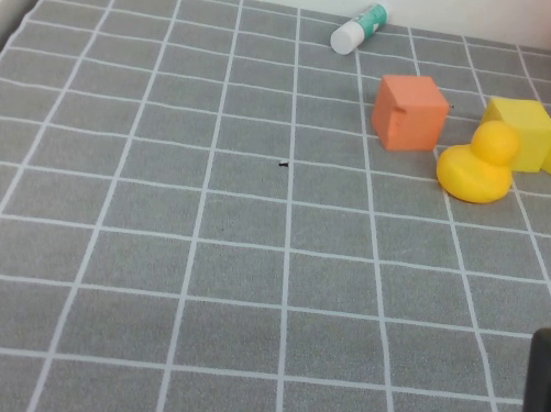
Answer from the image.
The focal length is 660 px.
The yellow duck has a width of 0.054 m.
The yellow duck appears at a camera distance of 0.421 m.
